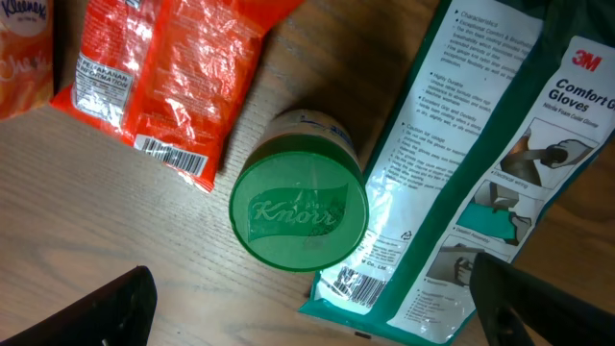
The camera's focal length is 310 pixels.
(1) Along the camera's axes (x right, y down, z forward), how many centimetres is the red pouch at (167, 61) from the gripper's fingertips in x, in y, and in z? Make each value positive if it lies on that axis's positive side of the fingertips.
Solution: (-7.4, -9.4, 7.3)
